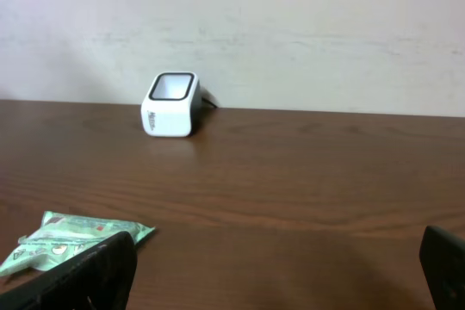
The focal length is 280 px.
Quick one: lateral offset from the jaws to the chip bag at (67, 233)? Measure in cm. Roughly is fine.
My estimate is 20 cm left.
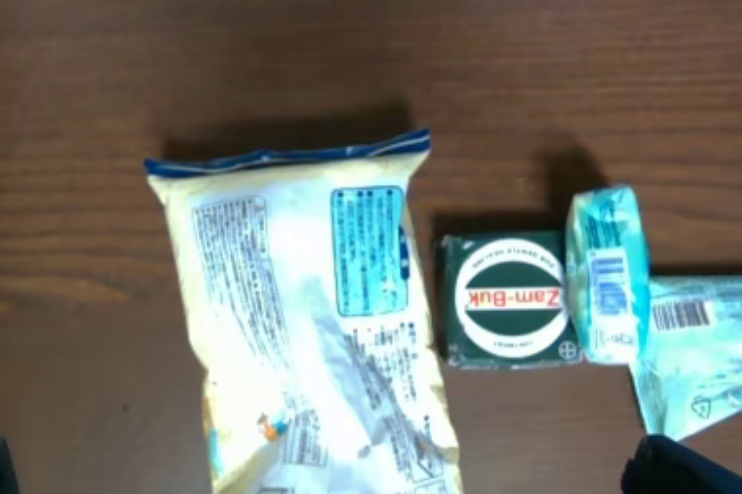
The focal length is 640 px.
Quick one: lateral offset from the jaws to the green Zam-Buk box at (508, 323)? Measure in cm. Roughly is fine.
My estimate is 9 cm right.
